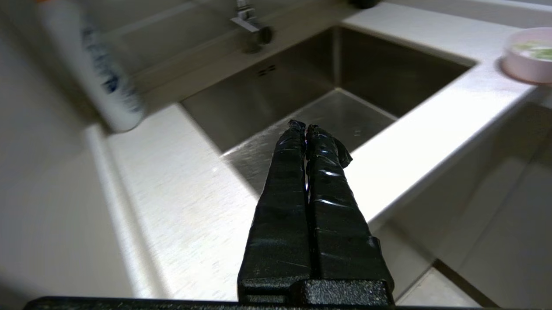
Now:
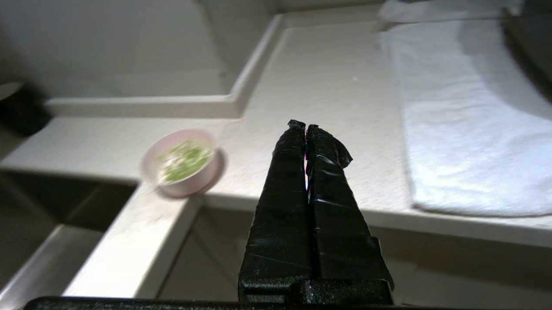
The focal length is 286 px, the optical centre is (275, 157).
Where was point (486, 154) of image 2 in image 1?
out of view
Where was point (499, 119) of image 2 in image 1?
out of view
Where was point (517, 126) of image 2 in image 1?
out of view
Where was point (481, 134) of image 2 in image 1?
out of view
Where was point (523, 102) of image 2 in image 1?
out of view
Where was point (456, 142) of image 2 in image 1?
out of view
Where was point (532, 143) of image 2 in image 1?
out of view
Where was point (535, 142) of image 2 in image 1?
out of view
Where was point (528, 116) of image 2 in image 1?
out of view
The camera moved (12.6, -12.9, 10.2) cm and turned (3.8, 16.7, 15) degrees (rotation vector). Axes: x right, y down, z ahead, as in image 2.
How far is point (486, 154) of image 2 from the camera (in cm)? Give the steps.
Match in image 1: out of view, so can't triangulate
Depth ~ 36.7 cm
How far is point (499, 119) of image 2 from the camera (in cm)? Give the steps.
Match in image 1: out of view, so can't triangulate
Depth ~ 40.0 cm
